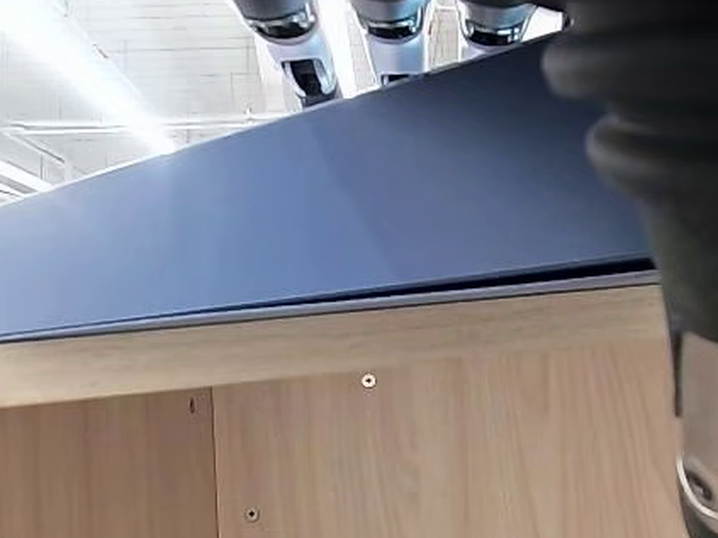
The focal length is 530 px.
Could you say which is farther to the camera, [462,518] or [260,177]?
[462,518]

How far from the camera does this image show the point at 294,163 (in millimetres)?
124

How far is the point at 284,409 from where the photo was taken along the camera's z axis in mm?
413

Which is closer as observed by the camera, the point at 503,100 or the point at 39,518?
the point at 503,100

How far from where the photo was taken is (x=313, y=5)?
0.115m

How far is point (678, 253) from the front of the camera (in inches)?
2.41

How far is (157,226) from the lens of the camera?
141mm

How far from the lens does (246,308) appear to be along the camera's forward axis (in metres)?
0.130

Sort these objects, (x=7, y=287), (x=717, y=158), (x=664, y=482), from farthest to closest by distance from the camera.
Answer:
(x=664, y=482) > (x=7, y=287) > (x=717, y=158)

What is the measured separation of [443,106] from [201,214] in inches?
2.52

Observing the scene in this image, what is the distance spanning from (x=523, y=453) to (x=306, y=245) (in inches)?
13.01

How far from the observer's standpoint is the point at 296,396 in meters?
0.414

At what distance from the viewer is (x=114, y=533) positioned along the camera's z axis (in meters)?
0.304

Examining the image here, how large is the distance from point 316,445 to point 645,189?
38.2 centimetres

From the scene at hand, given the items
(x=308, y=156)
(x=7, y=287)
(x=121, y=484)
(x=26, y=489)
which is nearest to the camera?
(x=308, y=156)

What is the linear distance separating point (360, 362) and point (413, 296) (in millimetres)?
51

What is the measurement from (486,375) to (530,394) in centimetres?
3.6

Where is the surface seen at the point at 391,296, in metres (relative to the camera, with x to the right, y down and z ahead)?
(0.007, 0.006, 0.118)

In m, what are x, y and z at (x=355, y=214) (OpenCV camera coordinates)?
(0.000, -0.012, 0.114)

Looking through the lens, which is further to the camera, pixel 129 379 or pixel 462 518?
pixel 462 518

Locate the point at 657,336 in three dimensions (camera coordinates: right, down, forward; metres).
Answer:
(0.094, 0.022, 0.156)

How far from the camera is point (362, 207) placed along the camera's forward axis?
113 millimetres

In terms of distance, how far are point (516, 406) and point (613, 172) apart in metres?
0.358
